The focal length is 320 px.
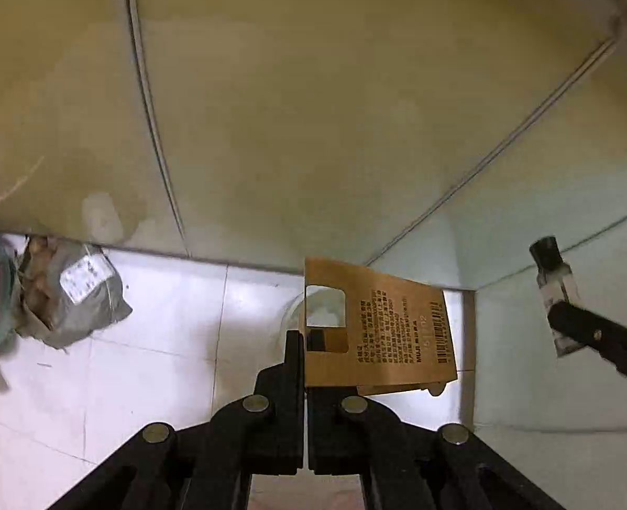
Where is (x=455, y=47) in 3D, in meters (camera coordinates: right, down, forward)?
(0.105, -0.152, 0.184)

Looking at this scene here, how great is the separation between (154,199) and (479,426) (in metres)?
0.813

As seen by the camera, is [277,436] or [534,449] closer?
[277,436]

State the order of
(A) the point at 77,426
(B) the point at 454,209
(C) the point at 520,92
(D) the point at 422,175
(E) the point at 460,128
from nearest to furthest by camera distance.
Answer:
(C) the point at 520,92
(E) the point at 460,128
(D) the point at 422,175
(B) the point at 454,209
(A) the point at 77,426

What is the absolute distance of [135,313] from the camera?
0.590 metres

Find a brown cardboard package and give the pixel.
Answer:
(385, 335)

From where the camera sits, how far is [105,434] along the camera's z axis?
1.584 feet

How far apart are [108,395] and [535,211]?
834mm

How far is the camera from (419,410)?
0.668 m

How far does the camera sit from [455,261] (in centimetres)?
59.6

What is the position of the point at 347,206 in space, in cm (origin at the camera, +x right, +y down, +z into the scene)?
(4.6, -6.5, 43.3)

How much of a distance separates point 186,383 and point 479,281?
689 millimetres

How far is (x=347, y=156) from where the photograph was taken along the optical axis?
32.7 cm

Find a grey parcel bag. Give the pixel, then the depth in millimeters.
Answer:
(80, 296), 507 millimeters

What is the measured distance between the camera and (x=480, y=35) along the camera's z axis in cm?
16.8

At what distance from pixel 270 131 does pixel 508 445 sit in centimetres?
72.2

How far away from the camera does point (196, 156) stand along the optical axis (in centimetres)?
33.3

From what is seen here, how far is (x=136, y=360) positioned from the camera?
55.8 cm

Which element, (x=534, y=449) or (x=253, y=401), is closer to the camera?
(x=253, y=401)
